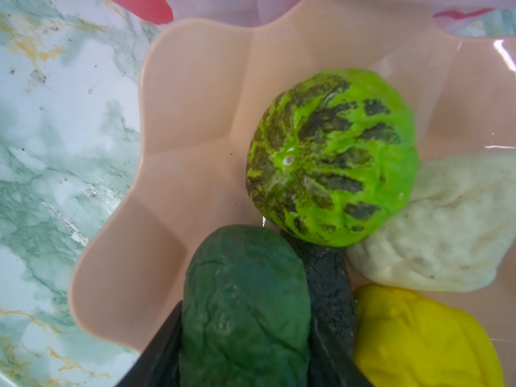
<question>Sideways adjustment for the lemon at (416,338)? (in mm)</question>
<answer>Right: 82 millimetres.</answer>
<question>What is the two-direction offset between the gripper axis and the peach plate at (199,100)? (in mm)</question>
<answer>Left: 17 millimetres and up: 78 millimetres.</answer>
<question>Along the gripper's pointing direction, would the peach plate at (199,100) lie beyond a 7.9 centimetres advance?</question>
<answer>Nope.</answer>
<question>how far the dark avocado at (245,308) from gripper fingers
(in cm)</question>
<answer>3.4 centimetres.</answer>
